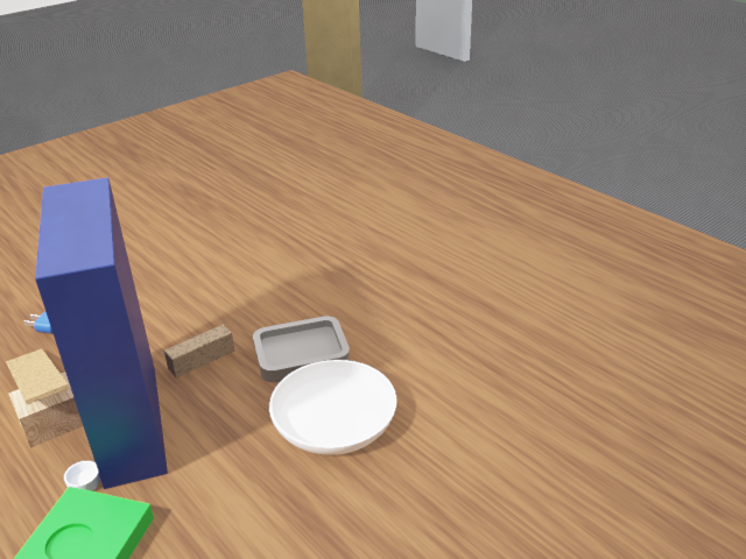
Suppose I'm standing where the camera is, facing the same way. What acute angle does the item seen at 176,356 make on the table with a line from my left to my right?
About 38 deg.
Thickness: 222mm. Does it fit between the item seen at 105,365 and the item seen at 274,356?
No.
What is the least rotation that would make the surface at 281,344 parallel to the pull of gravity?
About 90 deg.
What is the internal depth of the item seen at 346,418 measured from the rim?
About 17mm.
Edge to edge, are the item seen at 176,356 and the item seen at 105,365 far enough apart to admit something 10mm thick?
Yes.
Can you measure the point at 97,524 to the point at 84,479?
About 77mm.
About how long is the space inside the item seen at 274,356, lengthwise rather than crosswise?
About 87mm.
